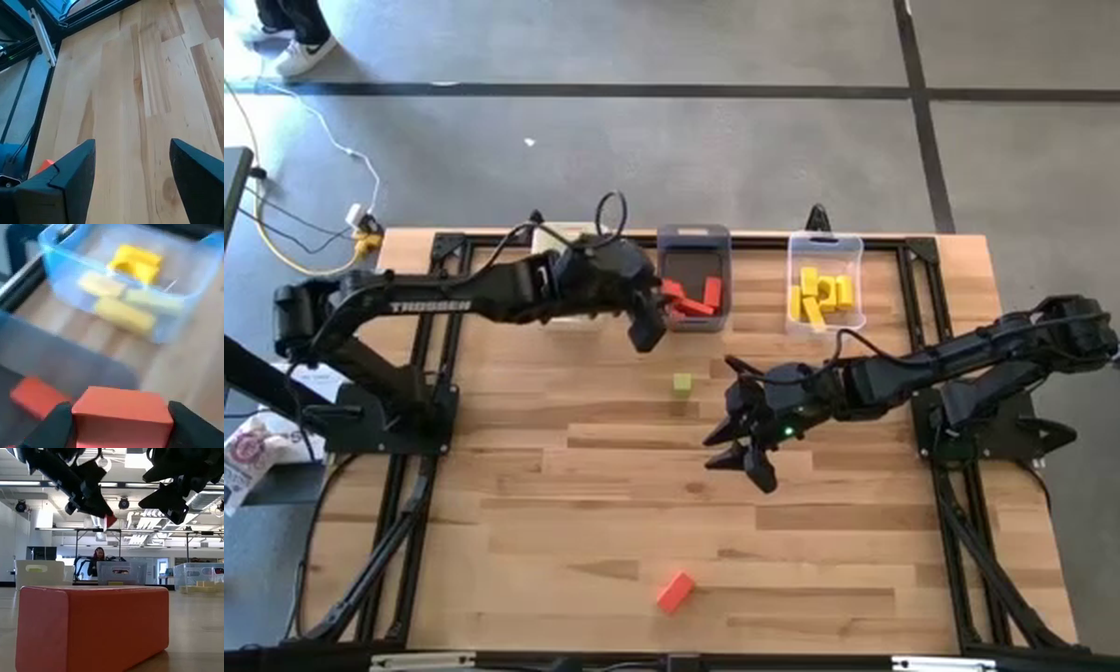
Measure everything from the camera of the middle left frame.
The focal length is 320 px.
Range to the red block seen at 118,435 (centimetres)? Reply in plain English.
Answer:
The camera is 9.9 centimetres from the red block seen at 118,435.
What is the Euclidean distance between the spot at pixel 44,251 and the red block seen at 118,435 (centimetres)? Reply in plain English.
Answer:
The distance is about 32.4 centimetres.
Is the spot at pixel 139,291 less than 20 centimetres away from where the picture was taken?
Answer:
no
